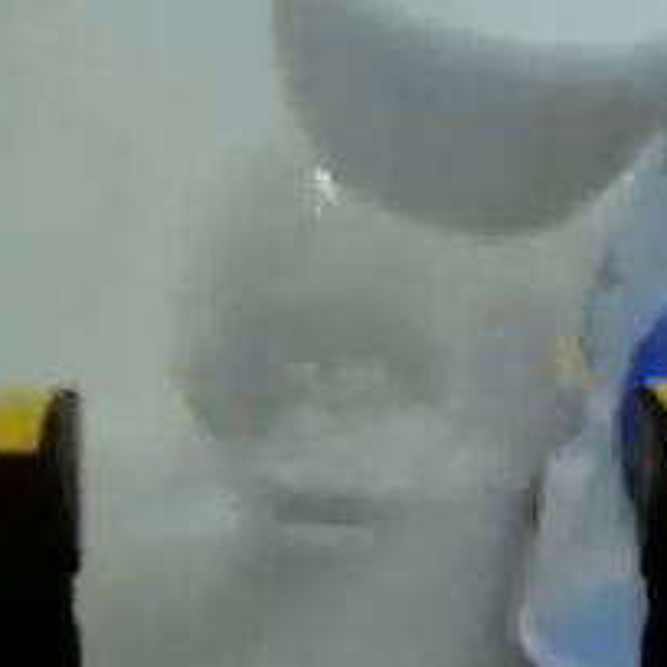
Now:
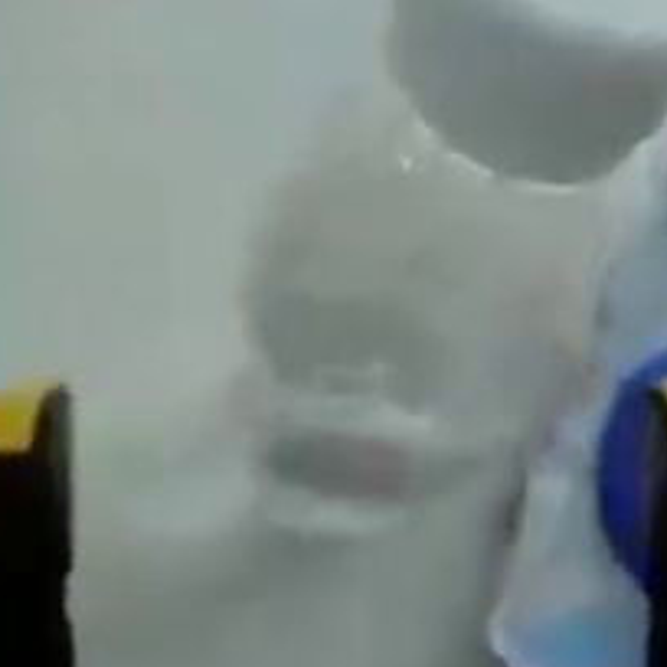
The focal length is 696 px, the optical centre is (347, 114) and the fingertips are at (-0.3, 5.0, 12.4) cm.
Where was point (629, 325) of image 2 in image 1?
[638, 281]
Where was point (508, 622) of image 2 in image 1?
[534, 615]
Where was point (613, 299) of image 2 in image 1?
[618, 252]
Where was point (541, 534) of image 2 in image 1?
[563, 518]
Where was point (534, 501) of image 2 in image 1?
[554, 485]
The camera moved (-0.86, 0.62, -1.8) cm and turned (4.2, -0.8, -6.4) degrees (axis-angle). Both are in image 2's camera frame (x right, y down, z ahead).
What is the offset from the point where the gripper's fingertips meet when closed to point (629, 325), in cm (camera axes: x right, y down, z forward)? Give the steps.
Match in image 1: (638, 281)
Lens distortion: too large to triangulate
Depth ≈ 22.2 cm
Right of the camera ≈ 9.9 cm
Down from the camera ≈ 7.4 cm
Offset = (right, down, depth) - fingertips = (9.9, 7.4, 22.2) - (-0.3, 5.0, 12.4) = (10.2, 2.4, 9.8) cm
Would the fingertips close on that exact spot? no
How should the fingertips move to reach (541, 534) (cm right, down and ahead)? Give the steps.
Match in image 1: (563, 518)
Lens distortion: significant, but it mostly cancels in the depth
With the camera's turn undone = (563, 518) rotated by (-4.2, 0.8, 6.4) degrees = (533, 615)
Parallax in y = 615 - 534 = 81 px
Pixels from centre = 615 - 114 = 501 px
Depth = (focal length * move down - pixels from centre * move ahead) / parallax = (696 * 0.62 - 501 * (-1.8)) / 81 = (431.52 - (-901.8)) / 81 = 1333.32 / 81 = 16.5 cm
Right of the camera ≈ 5.4 cm
Down from the camera ≈ 11.9 cm
Offset = (right, down, depth) - fingertips = (5.4, 11.9, 16.5) - (-0.3, 5.0, 12.4) = (5.7, 6.9, 4.1) cm
Would the fingertips close on that exact spot? no
